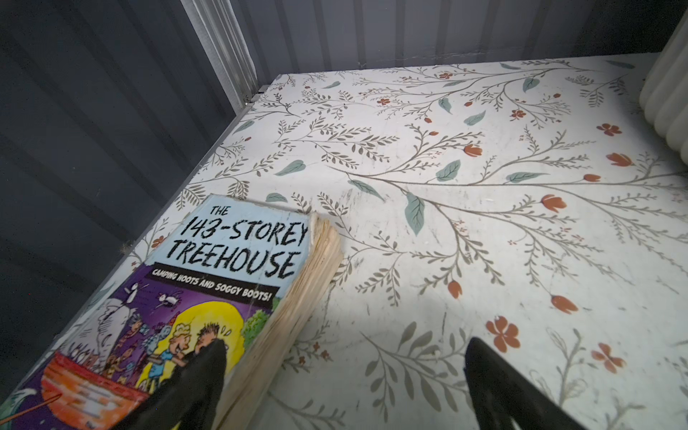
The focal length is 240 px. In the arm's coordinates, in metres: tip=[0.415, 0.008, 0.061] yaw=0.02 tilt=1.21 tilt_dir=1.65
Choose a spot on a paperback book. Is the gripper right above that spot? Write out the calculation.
Paperback book: pixel (230, 260)
Where the gripper would land: (355, 380)
Error right in the picture ≈ -0.076 m
Error up in the picture ≈ 0.061 m
Picture right, in the arm's axes = (cos(yaw), sin(yaw)) = (cos(0.02), sin(0.02)) = (1.000, 0.020)
Picture up, in the arm's axes = (-sin(yaw), cos(yaw)) = (-0.020, 1.000)
Move = error right * picture right + error up * picture up = -0.076 * (1.000, 0.020) + 0.061 * (-0.020, 1.000) = (-0.077, 0.059) m
Target = tip + move = (0.415, 0.008) + (-0.077, 0.059) = (0.338, 0.067) m
Distance to move = sqrt((-0.077)^2 + 0.059^2) = 0.097 m
Lined up (within 0.02 m)? 0.097 >= 0.02, so no
